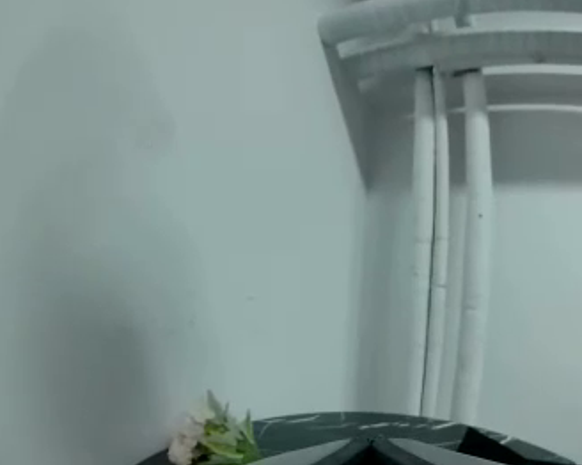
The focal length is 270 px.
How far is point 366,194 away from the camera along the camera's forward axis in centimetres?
120.2

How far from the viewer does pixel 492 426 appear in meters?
0.61

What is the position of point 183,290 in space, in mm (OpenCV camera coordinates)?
(-203, 99, 500)

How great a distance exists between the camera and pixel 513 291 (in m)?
0.73

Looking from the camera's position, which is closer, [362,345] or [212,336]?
[212,336]

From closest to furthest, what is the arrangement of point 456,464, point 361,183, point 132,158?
point 456,464 < point 132,158 < point 361,183

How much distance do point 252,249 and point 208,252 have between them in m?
0.12

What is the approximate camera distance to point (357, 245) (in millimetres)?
1096

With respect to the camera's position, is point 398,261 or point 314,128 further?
point 398,261

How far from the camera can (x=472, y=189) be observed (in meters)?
0.76

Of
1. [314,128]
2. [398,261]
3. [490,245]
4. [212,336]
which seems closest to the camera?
[212,336]

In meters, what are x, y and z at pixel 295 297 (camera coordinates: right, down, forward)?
(0.009, 0.181, 0.753)

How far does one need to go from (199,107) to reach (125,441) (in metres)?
0.62

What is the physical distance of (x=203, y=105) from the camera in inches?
22.60

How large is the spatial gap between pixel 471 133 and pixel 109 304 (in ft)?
3.58

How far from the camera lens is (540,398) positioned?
551mm

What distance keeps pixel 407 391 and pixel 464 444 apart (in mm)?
403

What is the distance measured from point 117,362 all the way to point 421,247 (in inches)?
32.70

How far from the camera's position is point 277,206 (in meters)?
0.74

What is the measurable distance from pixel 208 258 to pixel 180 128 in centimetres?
25.4

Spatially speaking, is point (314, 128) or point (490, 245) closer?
point (490, 245)

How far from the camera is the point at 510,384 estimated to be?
633mm

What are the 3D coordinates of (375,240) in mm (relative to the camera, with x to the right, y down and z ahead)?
(354, 25, 1116)
